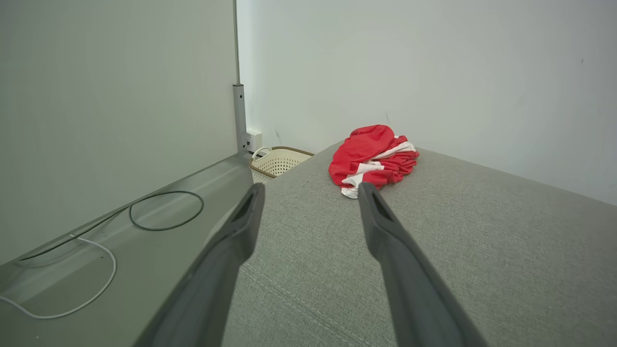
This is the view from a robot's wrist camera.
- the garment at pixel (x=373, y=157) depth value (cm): 38.6
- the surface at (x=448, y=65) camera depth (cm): 59.2
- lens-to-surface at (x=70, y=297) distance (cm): 49.7
